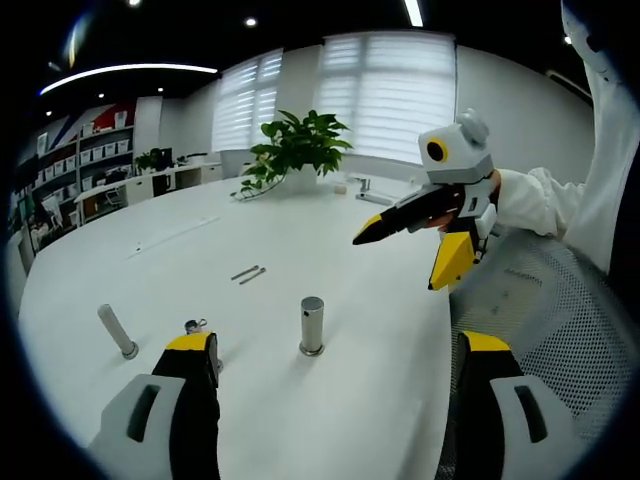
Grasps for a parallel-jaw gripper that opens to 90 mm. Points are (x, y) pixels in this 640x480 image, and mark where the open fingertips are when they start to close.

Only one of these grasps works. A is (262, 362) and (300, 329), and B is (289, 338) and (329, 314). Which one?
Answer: B

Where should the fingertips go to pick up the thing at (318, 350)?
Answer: [[289, 325], [333, 327]]

